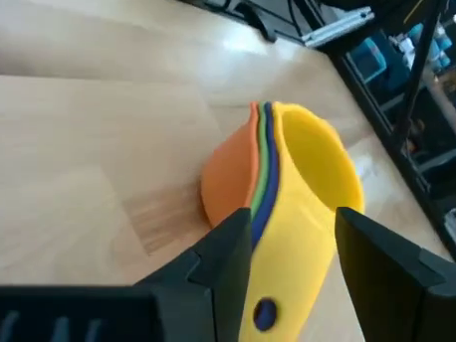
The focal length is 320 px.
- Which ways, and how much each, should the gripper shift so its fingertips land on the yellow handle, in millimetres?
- 1 mm to the right / 9 mm down / 9 mm forward
